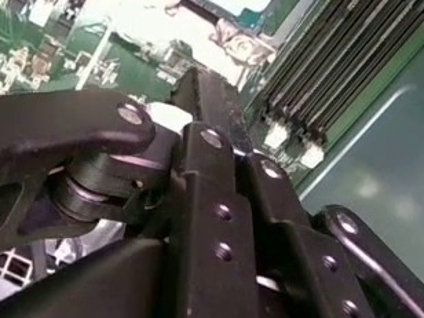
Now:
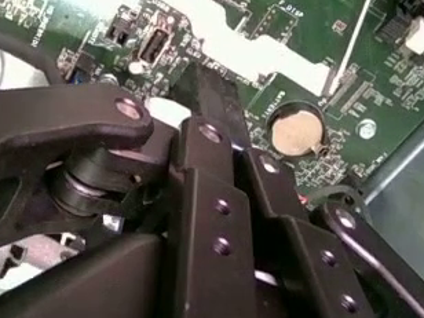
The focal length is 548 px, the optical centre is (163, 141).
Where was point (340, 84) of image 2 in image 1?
hidden
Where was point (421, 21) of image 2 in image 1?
[277, 124]
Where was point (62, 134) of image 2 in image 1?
on the gripper
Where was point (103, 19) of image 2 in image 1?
hidden
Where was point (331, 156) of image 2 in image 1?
hidden
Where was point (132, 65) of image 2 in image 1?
hidden
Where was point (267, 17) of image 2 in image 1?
hidden
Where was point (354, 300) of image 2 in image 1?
on the gripper
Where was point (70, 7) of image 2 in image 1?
hidden
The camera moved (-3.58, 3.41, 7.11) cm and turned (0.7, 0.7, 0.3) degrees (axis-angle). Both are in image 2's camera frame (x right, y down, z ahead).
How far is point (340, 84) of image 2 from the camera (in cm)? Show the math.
In image 1: hidden, so can't triangulate
Estimated depth ≈ 20.4 cm
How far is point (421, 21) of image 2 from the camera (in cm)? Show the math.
In image 1: (277, 124)
Lens distortion: small
Corrected for the turn = (277, 124) rotated by (-0.7, -0.7, -0.3) degrees = (270, 130)
Shift in x = 270 - 421 = -151 px
Pixels from centre = 270 - 163 = 107 px
Depth = (focal length × move right - pixels from centre × move ahead) / shift = (548 × (-3.58) - 107 × 7.11) / (-151) = (-1961.84 - 760.77) / (-151) = -2722.61 / (-151) = 18.0 cm
